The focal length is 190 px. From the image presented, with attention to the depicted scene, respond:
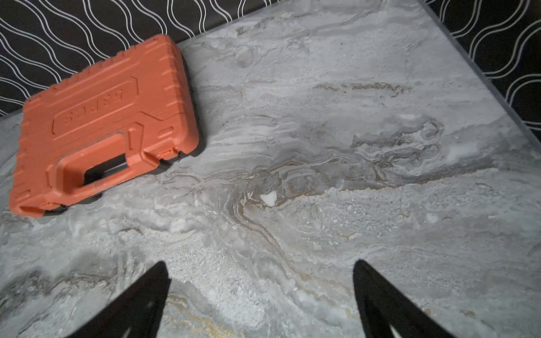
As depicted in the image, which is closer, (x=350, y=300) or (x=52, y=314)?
(x=350, y=300)

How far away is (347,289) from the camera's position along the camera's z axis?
0.203 metres

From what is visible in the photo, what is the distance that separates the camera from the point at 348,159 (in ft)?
0.793

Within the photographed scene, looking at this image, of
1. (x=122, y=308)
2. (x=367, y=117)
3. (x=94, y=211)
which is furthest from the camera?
(x=94, y=211)

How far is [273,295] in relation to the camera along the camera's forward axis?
214mm

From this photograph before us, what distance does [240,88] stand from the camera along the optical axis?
306mm

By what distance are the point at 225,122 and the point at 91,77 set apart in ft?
0.712

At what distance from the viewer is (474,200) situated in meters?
0.204

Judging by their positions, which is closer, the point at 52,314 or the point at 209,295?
the point at 209,295

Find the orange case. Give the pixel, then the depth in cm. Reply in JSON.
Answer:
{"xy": [102, 117], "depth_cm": 26.3}

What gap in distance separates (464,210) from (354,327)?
165 millimetres

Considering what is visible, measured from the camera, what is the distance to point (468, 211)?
20.2 cm

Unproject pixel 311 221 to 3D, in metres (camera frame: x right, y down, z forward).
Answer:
(0.060, 0.063, 0.229)

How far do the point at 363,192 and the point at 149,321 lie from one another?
0.745ft

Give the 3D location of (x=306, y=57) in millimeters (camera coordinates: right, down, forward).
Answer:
(70, -159, 300)

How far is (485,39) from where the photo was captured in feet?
0.877

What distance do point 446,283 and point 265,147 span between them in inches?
9.41

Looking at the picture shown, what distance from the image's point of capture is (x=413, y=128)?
23.8 cm
